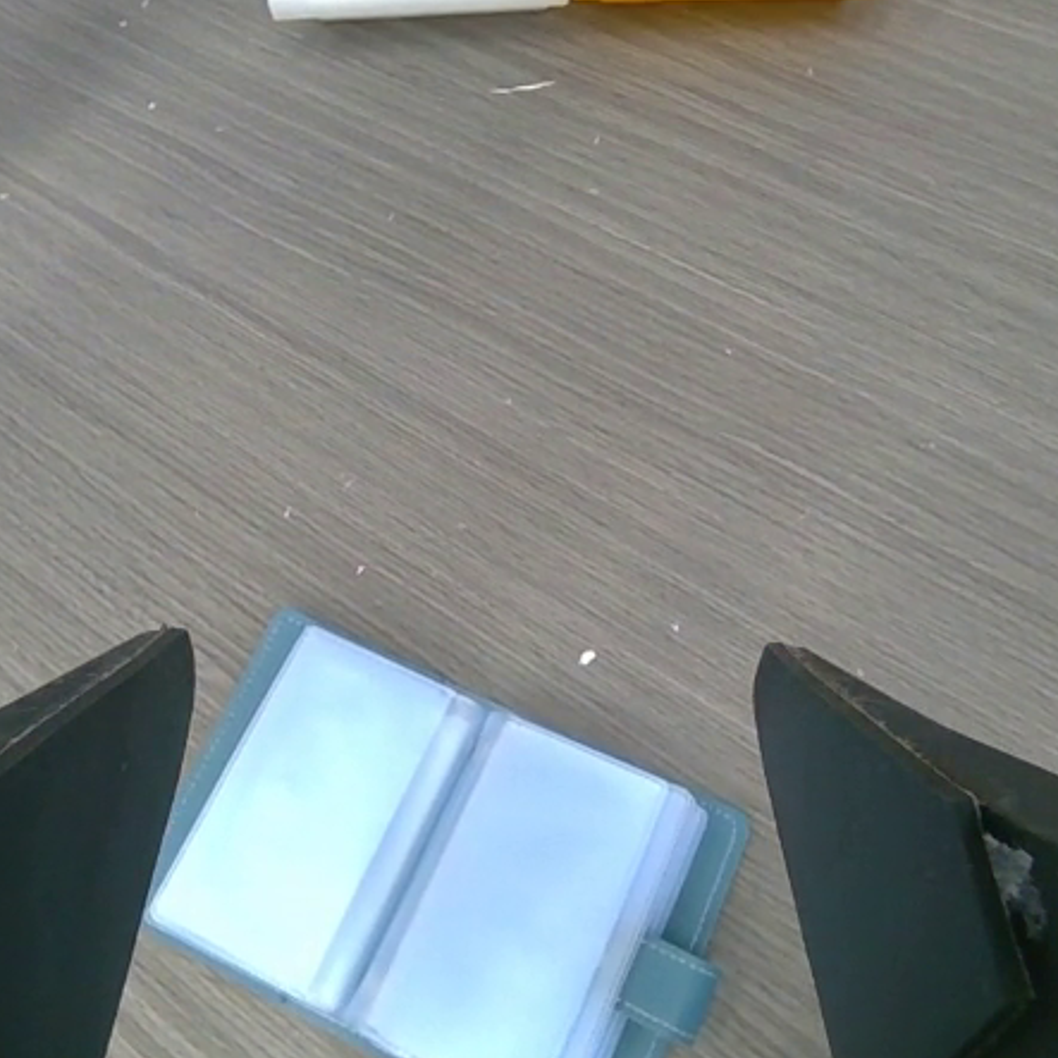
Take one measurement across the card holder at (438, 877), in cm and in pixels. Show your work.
True span ≈ 9.8 cm
Edge pixels: (376, 1051), (525, 720)
Span in the image = sqrt((525 - 376)^2 + (1051 - 720)^2) = 363 px
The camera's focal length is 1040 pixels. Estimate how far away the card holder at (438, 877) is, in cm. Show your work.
Distance = focal length * true span / span in the image = 1040 * 9.8 / 363 = 28.1 cm
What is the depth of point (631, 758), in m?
0.31
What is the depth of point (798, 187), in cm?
38.2
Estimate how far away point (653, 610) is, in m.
0.33
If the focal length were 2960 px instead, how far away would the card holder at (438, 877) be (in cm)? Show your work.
Distance = focal length * true span / span in the image = 2960 * 9.8 / 363 = 79.9 cm
